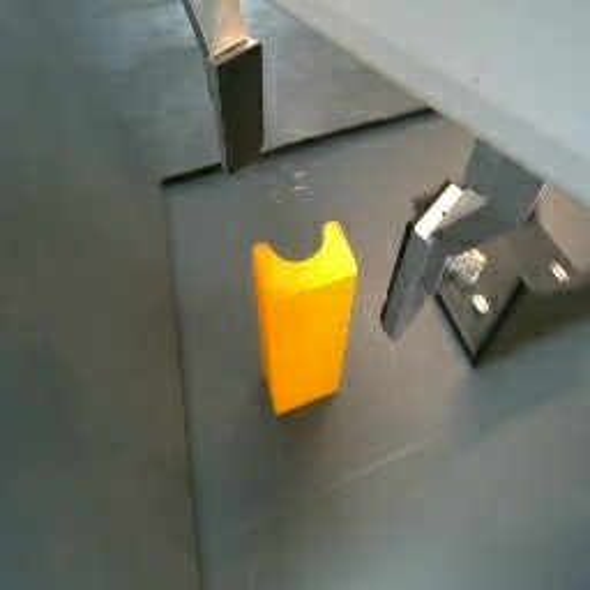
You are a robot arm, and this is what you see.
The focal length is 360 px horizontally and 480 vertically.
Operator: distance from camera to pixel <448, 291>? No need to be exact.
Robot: Roughly 11 inches
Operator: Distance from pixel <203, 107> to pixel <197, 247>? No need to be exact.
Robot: Roughly 4 inches
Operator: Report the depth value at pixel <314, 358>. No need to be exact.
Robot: Roughly 9 inches
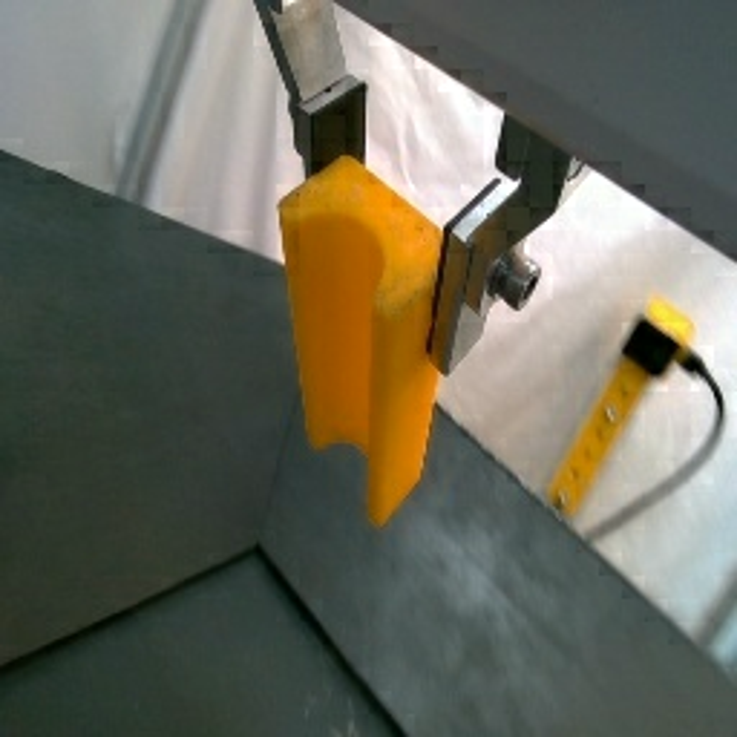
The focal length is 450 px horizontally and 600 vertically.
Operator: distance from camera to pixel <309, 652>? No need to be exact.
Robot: Roughly 14 inches
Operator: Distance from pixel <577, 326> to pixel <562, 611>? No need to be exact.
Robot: Roughly 9 inches
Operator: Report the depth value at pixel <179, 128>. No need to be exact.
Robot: Roughly 30 inches
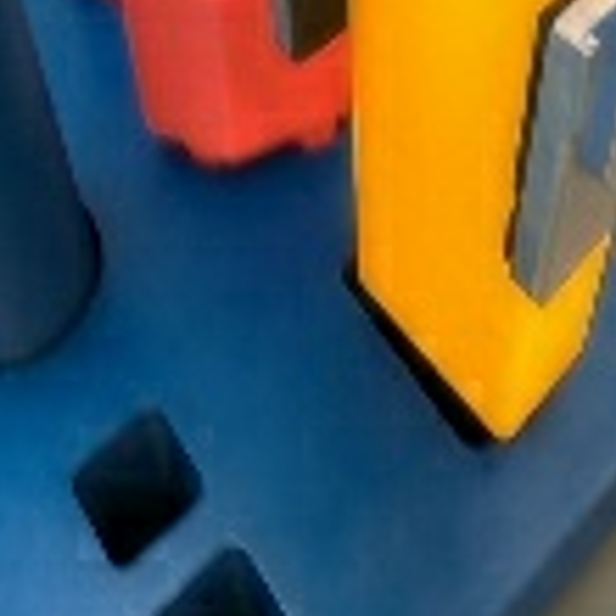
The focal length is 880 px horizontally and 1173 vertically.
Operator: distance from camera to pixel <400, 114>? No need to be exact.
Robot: Roughly 6 inches
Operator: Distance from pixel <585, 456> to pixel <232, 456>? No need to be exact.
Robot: Roughly 3 inches
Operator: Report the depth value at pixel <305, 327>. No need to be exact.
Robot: Roughly 8 inches
